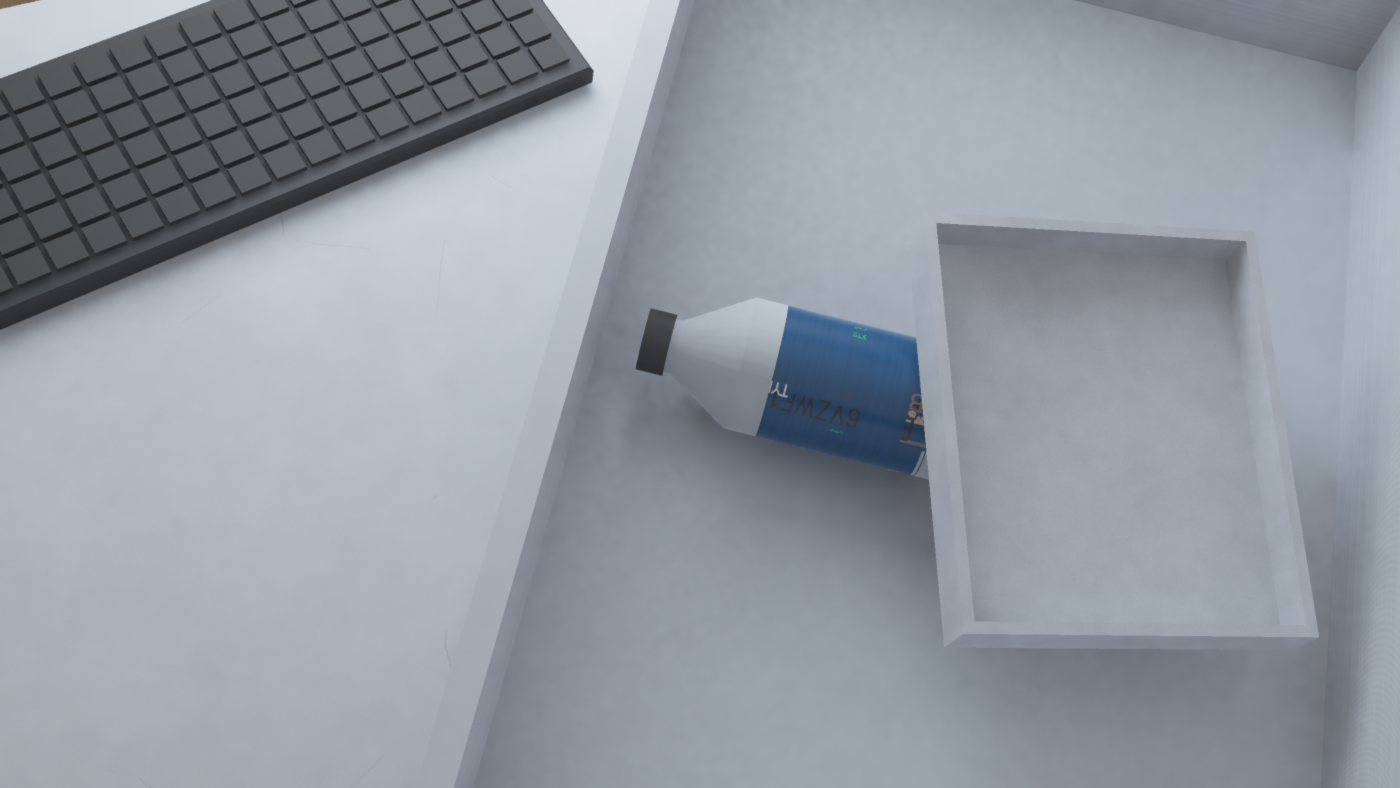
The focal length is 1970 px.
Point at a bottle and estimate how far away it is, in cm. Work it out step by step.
Position in the image: (798, 379)
Edge pixels: (642, 338), (922, 408)
Size in the image = sqrt((922 - 642)^2 + (408 - 338)^2) = 289 px
Real size: about 13.4 cm
Distance from the camera = focal length * real size / size in the image = 1970 * 13.4 / 289 = 91.3 cm
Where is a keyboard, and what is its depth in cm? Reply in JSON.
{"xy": [244, 123], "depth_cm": 98.7}
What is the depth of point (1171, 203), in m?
1.054
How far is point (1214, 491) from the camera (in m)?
0.910
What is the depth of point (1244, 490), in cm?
91.4
